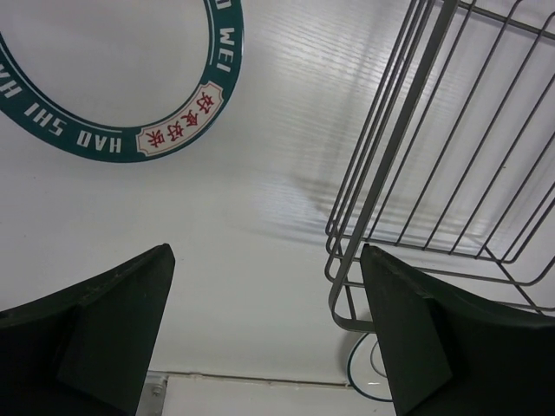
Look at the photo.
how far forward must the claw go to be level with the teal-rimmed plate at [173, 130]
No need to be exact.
13 cm.
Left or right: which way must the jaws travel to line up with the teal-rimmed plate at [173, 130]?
Left.
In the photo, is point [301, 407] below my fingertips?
Yes.
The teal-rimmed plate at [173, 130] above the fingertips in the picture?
Yes.
